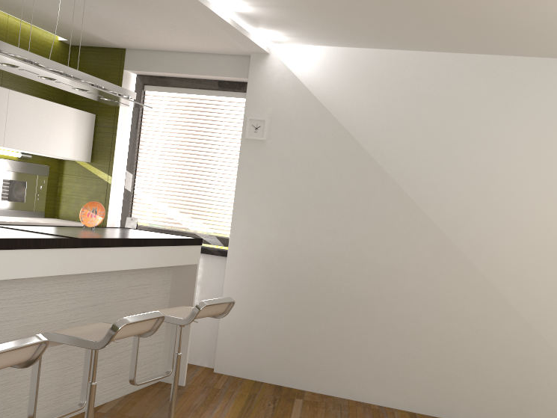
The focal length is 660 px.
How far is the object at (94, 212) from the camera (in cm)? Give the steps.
Endpoints: (92, 201), (92, 227)
Real size: about 18.1 cm
Size in pixels = 227 - 201 = 26 px
Depth = focal length * real size / size in pixels = 660 * 18.1 / 26 = 459.5 cm
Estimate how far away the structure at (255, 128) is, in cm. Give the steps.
Endpoints: (246, 128), (267, 128)
Real size: about 17.6 cm
Size in pixels = 267 - 246 = 21 px
Depth = focal length * real size / size in pixels = 660 * 17.6 / 21 = 553.1 cm
